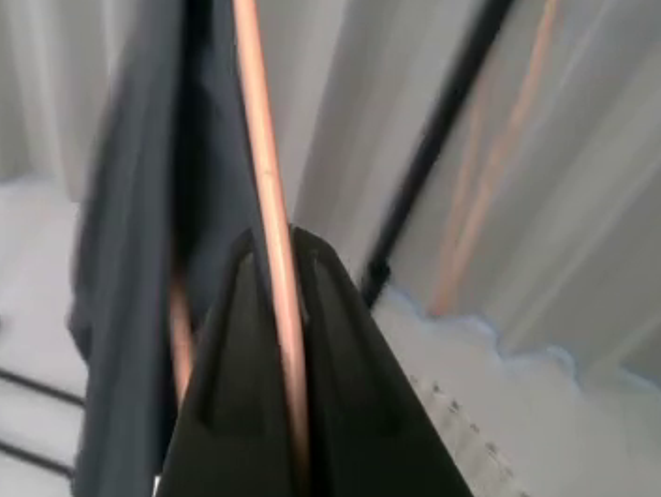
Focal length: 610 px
1. Given the spot at pixel (40, 256) and the spot at pixel (620, 141), return the one farther from the camera. Reply in plain English.
In this photo, of the spot at pixel (40, 256) and the spot at pixel (620, 141), the more distant one is the spot at pixel (40, 256).
2. Given the spot at pixel (304, 180) and the spot at pixel (603, 362), return the one farther from the camera. Reply in plain English.
In this photo, of the spot at pixel (304, 180) and the spot at pixel (603, 362), the more distant one is the spot at pixel (603, 362).
3. Given the spot at pixel (585, 422) and the spot at pixel (53, 428), return the one farther from the camera. Reply in plain English.
In this photo, of the spot at pixel (585, 422) and the spot at pixel (53, 428), the more distant one is the spot at pixel (585, 422).
4. From the camera, how far is the spot at pixel (570, 74)? Round it. Reply in plain English.
Measured from the camera, the spot at pixel (570, 74) is 105 cm away.
